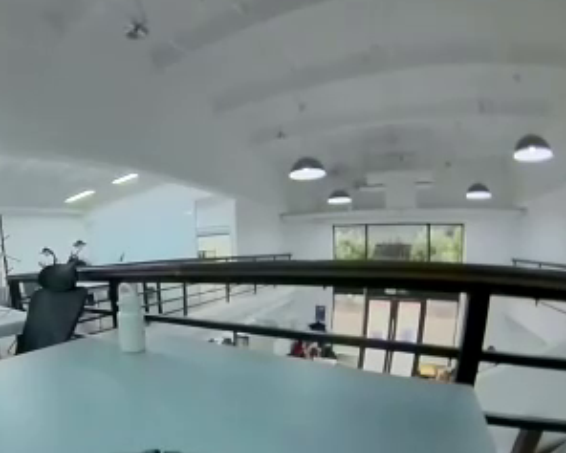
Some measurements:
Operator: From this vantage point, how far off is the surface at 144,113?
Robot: ~3.45 m
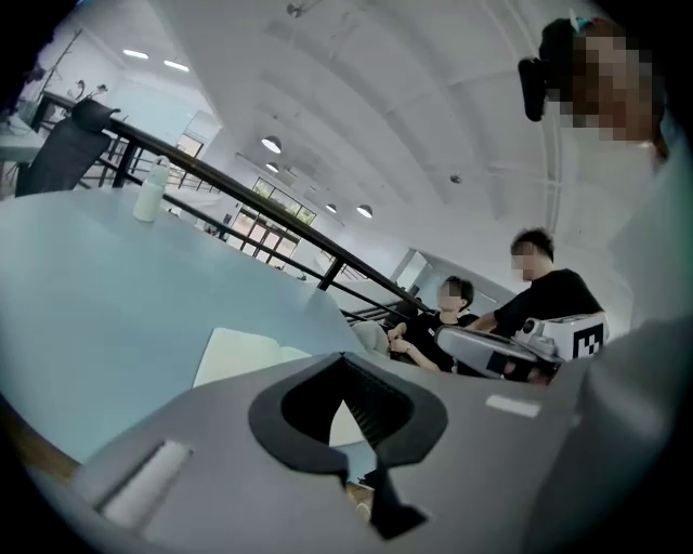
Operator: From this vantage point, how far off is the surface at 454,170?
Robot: ~2.76 m
